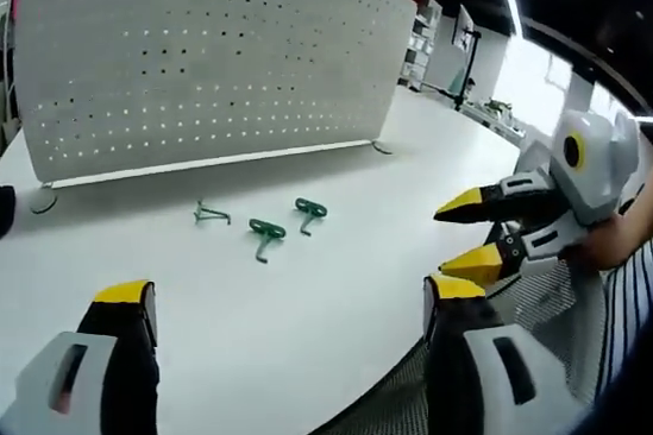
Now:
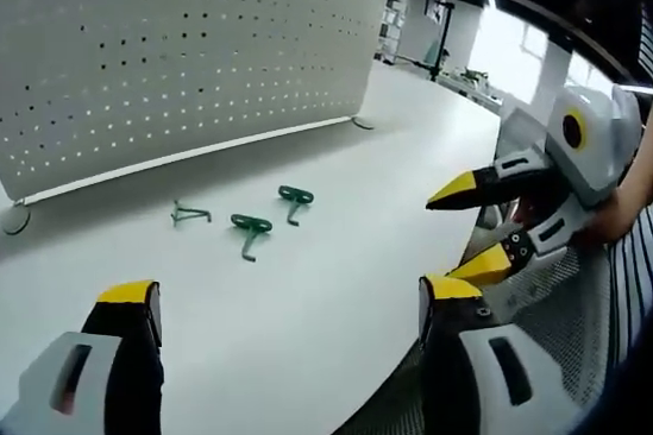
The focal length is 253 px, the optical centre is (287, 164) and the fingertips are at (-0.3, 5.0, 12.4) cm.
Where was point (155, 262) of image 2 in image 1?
[173, 254]
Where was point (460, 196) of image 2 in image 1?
[466, 210]
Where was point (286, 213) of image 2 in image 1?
[300, 223]
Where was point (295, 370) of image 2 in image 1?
[291, 366]
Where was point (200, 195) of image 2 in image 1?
[222, 199]
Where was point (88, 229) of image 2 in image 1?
[113, 218]
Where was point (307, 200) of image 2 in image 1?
[321, 213]
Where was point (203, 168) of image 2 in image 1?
[228, 175]
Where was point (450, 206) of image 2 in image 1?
[456, 219]
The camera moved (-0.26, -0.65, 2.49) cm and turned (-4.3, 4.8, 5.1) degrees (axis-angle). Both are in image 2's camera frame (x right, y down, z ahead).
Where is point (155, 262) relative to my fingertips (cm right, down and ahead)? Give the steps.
In image 1: (173, 254)
Lens distortion: too large to triangulate
Depth by eye ≈ 20.9 cm
Right of the camera ≈ -13.0 cm
Down from the camera ≈ 9.5 cm
From the fingertips = (right, down, depth) - fingertips = (-13.0, 9.5, 20.9) - (-0.3, 5.0, 12.4) = (-12.7, 4.5, 8.5) cm
Is that point where the fingertips would close? no
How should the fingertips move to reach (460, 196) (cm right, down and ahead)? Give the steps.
In image 1: (466, 210)
Lens distortion: too large to triangulate
Depth by eye ≈ 16.7 cm
Right of the camera ≈ 13.9 cm
Down from the camera ≈ 2.6 cm
From the fingertips = (right, down, depth) - fingertips = (13.9, 2.6, 16.7) - (-0.3, 5.0, 12.4) = (14.2, -2.4, 4.3) cm
Is that point where the fingertips would close? no
